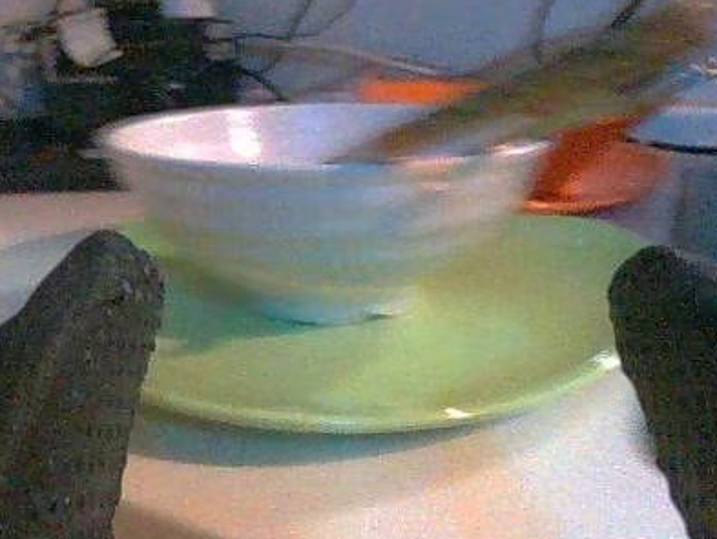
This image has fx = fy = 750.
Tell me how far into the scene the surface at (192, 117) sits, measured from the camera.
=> 313 millimeters
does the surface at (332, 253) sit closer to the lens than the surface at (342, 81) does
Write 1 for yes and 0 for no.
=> 1
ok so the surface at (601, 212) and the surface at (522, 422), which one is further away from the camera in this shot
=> the surface at (601, 212)
